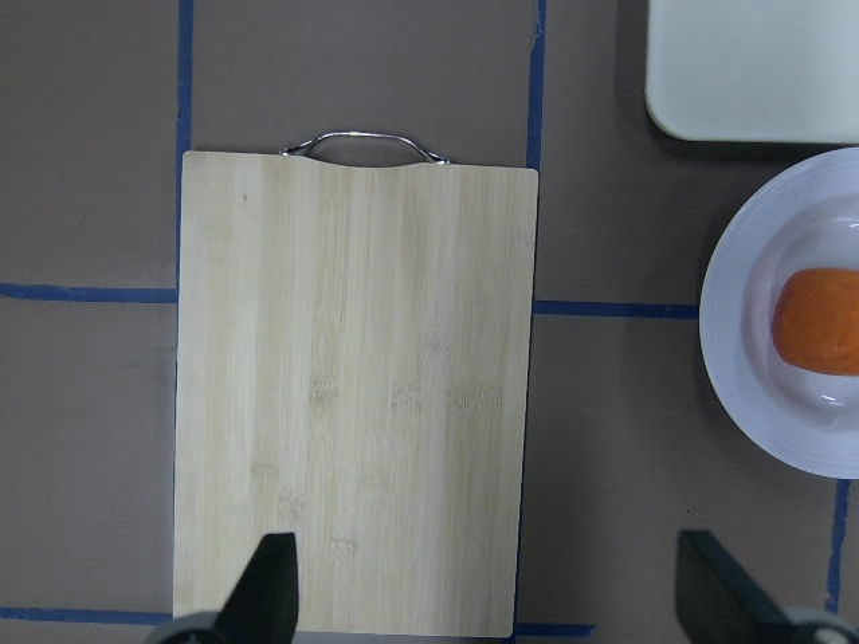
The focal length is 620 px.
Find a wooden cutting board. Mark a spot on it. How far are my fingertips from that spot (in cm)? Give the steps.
Where the fingertips would meet: pixel (481, 547), depth ≈ 16.0 cm
Wooden cutting board: pixel (356, 298), depth ≈ 43.0 cm
Ahead = object depth − fingertip depth = 43.0 − 16.0 = 27.0 cm
Right of the fingertips ≈ -6.5 cm
Down from the fingertips ≈ -7.5 cm
Distance = √(ahead² + right² + down²) = √(27.0² + (-6.5)² + (-7.5)²) = 28.8 cm
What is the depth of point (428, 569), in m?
0.444
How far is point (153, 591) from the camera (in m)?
0.452
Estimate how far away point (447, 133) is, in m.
0.432
